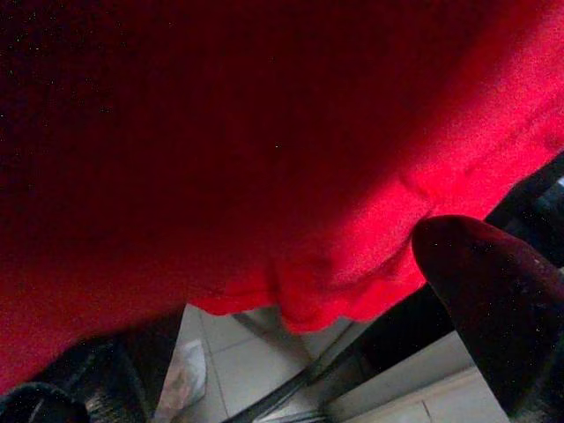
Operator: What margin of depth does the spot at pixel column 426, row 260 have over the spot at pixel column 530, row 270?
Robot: 0.9 inches
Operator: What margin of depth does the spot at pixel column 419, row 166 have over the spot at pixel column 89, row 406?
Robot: 0.9 inches
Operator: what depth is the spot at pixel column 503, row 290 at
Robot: 2.8 inches
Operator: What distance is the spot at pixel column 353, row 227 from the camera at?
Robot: 3.6 inches
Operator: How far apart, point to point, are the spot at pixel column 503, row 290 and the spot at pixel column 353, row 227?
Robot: 1.4 inches
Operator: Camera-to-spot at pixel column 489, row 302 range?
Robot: 2.9 inches
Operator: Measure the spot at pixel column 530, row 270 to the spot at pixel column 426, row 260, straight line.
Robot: 1.0 inches
